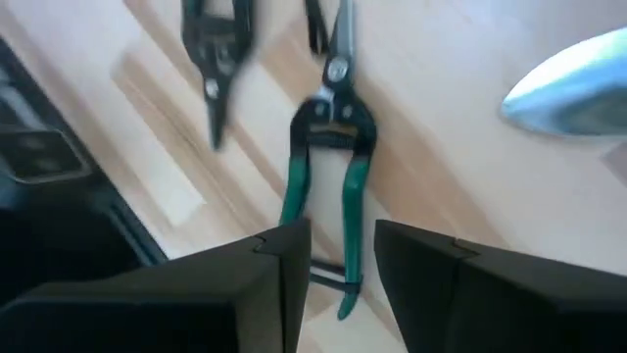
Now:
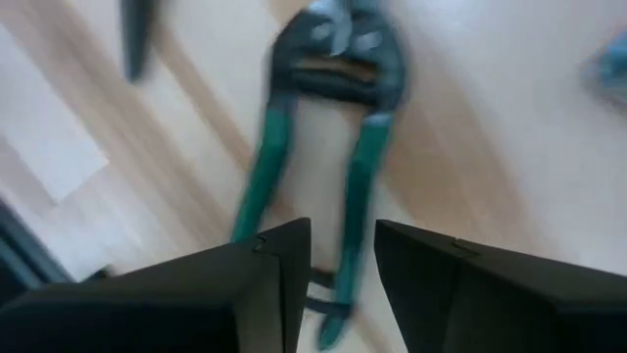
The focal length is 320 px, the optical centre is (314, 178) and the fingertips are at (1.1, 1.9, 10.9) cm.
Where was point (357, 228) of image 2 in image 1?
[355, 229]
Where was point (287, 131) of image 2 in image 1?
[307, 172]
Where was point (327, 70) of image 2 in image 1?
[328, 131]
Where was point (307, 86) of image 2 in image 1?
[317, 142]
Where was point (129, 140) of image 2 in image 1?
[216, 188]
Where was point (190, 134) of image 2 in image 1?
[251, 182]
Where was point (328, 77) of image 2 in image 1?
[329, 136]
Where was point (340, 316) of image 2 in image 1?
[354, 291]
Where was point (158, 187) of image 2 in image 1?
[233, 216]
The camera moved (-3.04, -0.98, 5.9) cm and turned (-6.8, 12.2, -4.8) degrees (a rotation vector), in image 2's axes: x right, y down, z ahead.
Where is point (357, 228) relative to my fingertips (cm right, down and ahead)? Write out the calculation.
In image 1: (355, 229)
Lens distortion: small
Without the rotation = (355, 229) rotated by (6.8, -12.2, 4.8) degrees = (284, 191)
Disparity in x = 284 - 357 = -73 px
Pixels from centre = 284 - 314 = -30 px
Depth = (focal length * move right - pixels from centre * move ahead) / disparity = (320 * (-3.04) - (-30) * 5.9) / (-73) = (-972.8 - (-177)) / (-73) = -795.8 / (-73) = 10.9 cm
Right of the camera = (x - centre x) * depth / focal length = (357 - 314) * 10.9 / 320 = 1.5 cm
Down from the camera = (y - centre y) * depth / focal length = (228 - 178) * 10.9 / 320 = 1.7 cm
From the fingertips = (right, down, depth) - fingertips = (1.5, 1.7, 10.9) - (1.1, 1.9, 10.9) = (0.4, -0.2, 0.0) cm
Would the fingertips close on that exact spot? yes
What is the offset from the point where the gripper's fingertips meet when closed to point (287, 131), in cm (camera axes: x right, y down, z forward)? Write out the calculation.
In image 1: (307, 172)
Lens distortion: small
Without the rotation = (307, 172) rotated by (6.8, -12.2, 4.8) degrees = (239, 129)
Disparity in x = 239 - 287 = -48 px
Pixels from centre = 239 - 314 = -75 px
Depth = (focal length * move right - pixels from centre * move ahead) / disparity = (320 * (-3.04) - (-75) * 5.9) / (-48) = (-972.8 - (-442.5)) / (-48) = -530.3 / (-48) = 11.0 cm
Right of the camera = (x - centre x) * depth / focal length = (287 - 314) * 11.0 / 320 = -0.9 cm
Down from the camera = (y - centre y) * depth / focal length = (131 - 178) * 11.0 / 320 = -1.6 cm
From the fingertips = (right, down, depth) - fingertips = (-0.9, -1.6, 11.0) - (1.1, 1.9, 10.9) = (-2.0, -3.5, 0.1) cm
Would the fingertips close on that exact spot? no
